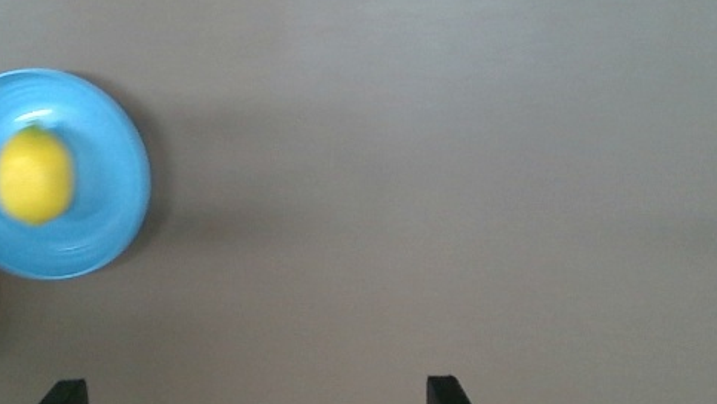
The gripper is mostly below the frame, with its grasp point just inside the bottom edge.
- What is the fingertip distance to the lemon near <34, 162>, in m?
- 0.404m
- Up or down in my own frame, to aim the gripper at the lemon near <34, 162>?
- Up
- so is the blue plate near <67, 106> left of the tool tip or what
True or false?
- True
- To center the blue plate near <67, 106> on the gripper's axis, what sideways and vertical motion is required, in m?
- 0.201m to the left and 0.081m up
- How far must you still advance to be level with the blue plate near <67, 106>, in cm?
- 38.5cm
